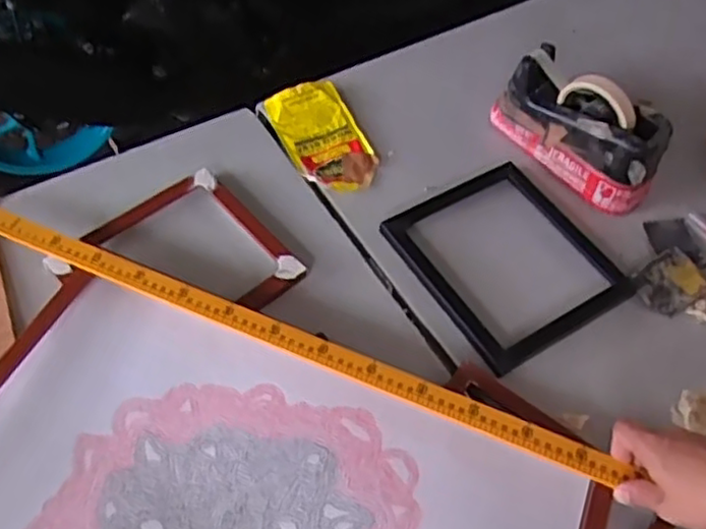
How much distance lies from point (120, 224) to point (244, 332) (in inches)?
7.92

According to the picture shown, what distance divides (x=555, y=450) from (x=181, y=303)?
14.75 inches

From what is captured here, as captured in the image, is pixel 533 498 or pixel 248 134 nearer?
pixel 533 498

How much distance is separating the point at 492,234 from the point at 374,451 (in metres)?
0.29

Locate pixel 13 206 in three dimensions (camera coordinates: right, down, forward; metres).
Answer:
(-0.366, -0.063, 0.765)

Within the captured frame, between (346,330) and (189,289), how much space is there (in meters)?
0.16

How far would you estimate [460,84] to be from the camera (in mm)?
940

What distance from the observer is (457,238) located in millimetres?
788

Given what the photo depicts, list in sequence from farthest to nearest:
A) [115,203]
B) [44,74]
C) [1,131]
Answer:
[1,131], [44,74], [115,203]

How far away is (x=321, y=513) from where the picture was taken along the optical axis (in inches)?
23.79

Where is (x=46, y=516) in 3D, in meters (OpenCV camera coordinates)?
(-0.254, 0.209, 0.589)

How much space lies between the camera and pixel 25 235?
2.390 feet

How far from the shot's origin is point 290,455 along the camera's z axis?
2.068 feet

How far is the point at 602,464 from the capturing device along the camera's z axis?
61.5 cm

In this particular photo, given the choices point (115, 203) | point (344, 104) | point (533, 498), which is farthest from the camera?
point (344, 104)

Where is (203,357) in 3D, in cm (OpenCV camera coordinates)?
(-14.2, 8.9, 67.5)

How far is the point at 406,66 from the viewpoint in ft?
3.08

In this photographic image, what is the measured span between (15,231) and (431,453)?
0.47 m

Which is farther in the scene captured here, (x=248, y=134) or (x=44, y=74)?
(x=44, y=74)

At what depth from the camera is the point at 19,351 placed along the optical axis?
68.1 cm

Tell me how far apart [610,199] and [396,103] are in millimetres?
286

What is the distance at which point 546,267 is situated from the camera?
0.78m

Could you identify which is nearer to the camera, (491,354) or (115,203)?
(491,354)
